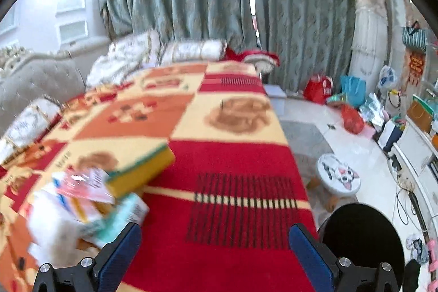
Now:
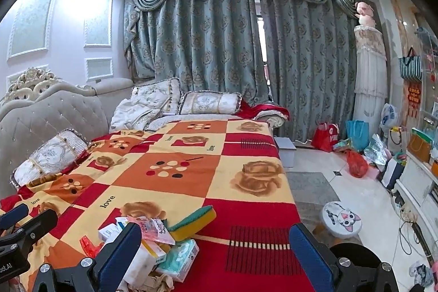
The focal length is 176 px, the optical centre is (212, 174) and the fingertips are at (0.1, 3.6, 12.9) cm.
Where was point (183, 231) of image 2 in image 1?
[123, 183]
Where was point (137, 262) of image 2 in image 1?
[54, 232]
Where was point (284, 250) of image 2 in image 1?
[276, 209]
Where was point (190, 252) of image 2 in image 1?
[129, 213]
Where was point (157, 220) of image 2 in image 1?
[98, 171]
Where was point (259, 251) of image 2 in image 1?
[238, 210]
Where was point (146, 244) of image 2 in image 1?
[78, 205]
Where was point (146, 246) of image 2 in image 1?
[77, 208]
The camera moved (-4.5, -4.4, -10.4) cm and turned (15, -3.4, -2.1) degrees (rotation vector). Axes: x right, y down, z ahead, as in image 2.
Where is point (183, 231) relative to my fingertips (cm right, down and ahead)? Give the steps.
In image 1: (123, 183)
Lens distortion: too large to triangulate
Depth by eye ~ 28.9 cm
Right of the camera ~ -5.0 cm
Down from the camera ~ 9.9 cm
From the fingertips = (right, down, depth) - fingertips = (-5.0, 9.9, 28.9) - (0.1, 3.6, 12.9) = (-5.1, 6.3, 16.0) cm
Between the fingers? no
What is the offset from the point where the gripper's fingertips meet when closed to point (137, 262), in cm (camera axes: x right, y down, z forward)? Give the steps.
In image 1: (54, 232)
Lens distortion: too large to triangulate
Depth by eye ~ 20.6 cm
Right of the camera ~ -10.5 cm
Down from the camera ~ 12.1 cm
From the fingertips = (right, down, depth) - fingertips = (-10.5, 12.1, 20.6) - (0.1, 3.6, 12.9) = (-10.6, 8.5, 7.7) cm
Between the fingers? no
